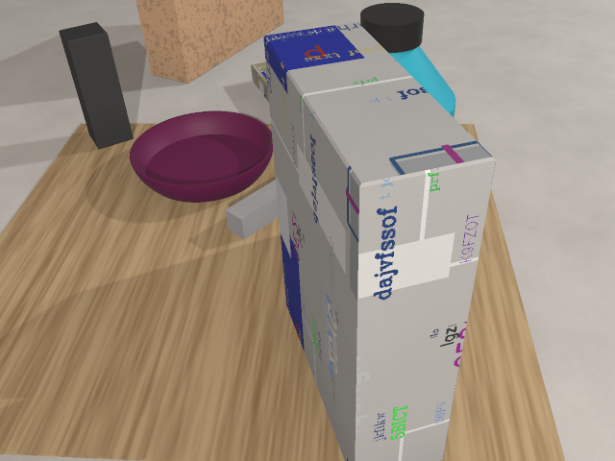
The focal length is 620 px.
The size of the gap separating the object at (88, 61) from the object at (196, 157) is 27 mm.
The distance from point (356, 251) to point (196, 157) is 303 mm.
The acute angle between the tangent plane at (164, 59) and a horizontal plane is 90°.
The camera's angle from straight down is 51°.
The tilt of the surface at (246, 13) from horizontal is 90°.
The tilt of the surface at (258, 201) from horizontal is 1°.
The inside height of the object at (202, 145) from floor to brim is 16 mm.
